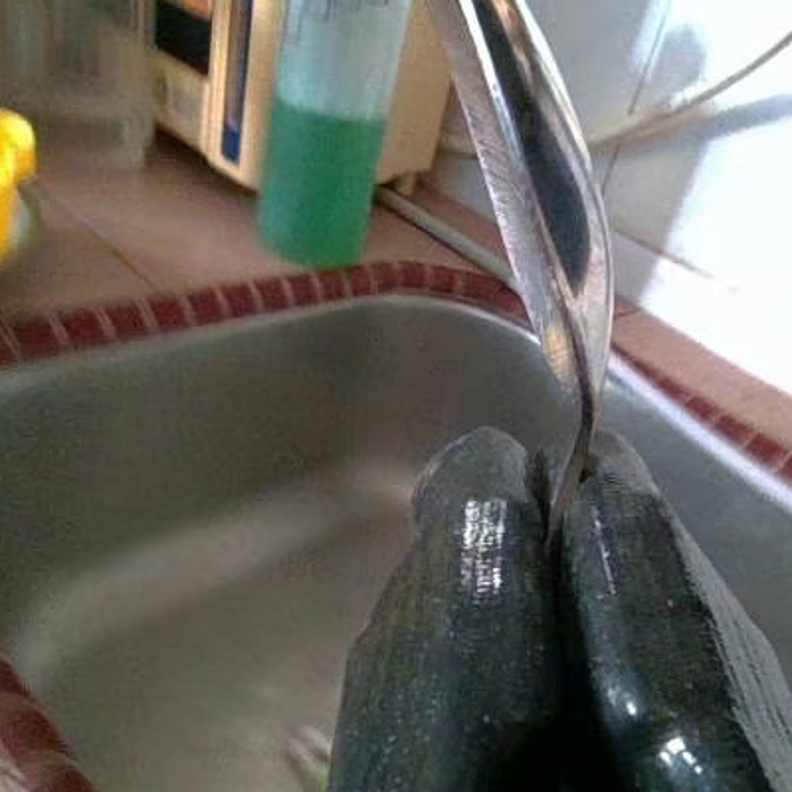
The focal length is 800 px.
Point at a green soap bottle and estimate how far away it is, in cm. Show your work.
Location: (349, 0)
Edge pixels: (273, 95), (385, 110)
Span in pixels = sqrt((385 - 273)^2 + (110 - 95)^2) = 113 px
True span ≈ 5.5 cm
Depth = focal length * true span / span in pixels = 800 * 5.5 / 113 = 38.9 cm
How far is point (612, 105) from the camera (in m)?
0.475
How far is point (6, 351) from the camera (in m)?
0.307
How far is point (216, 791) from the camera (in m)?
0.349
